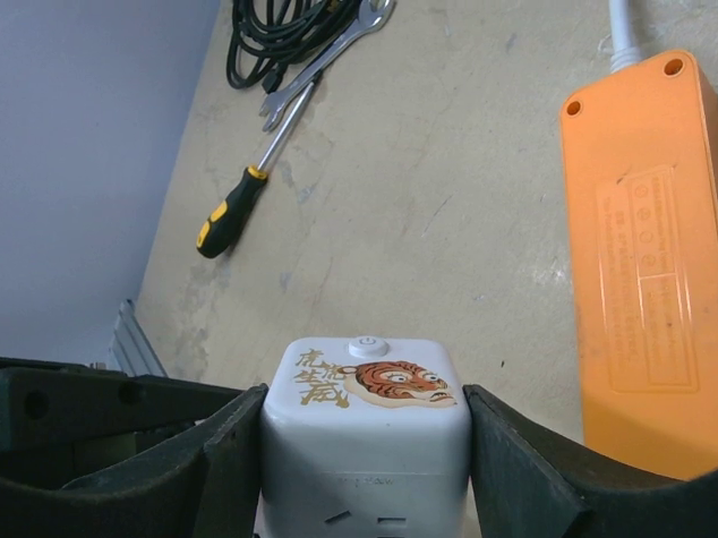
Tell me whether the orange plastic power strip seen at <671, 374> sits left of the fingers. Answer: No
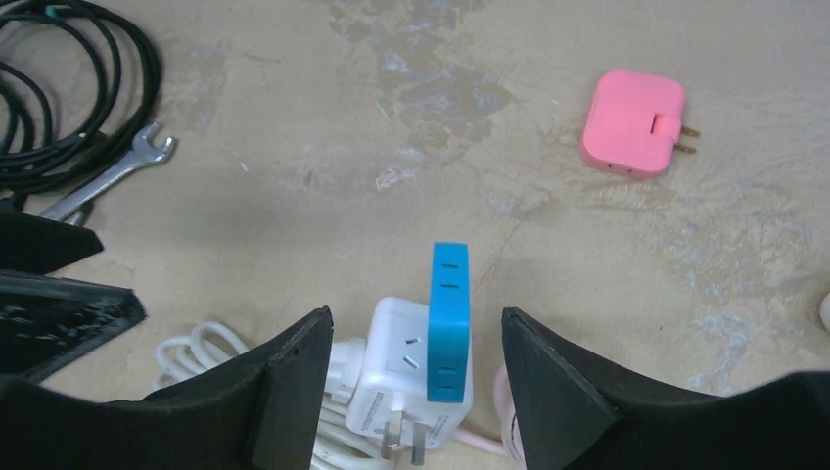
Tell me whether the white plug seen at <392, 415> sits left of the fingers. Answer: Yes
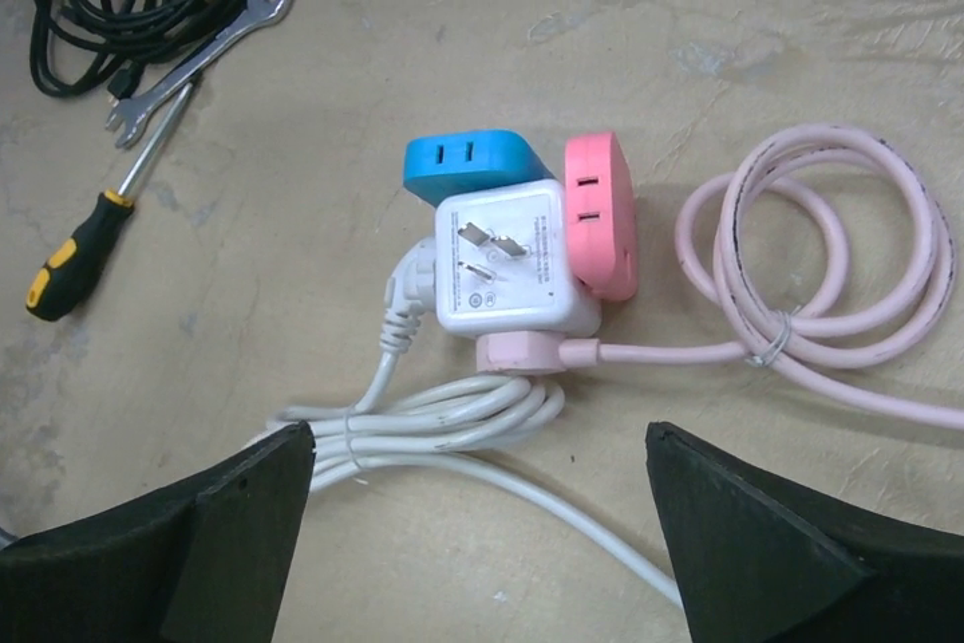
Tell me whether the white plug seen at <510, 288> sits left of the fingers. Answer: No
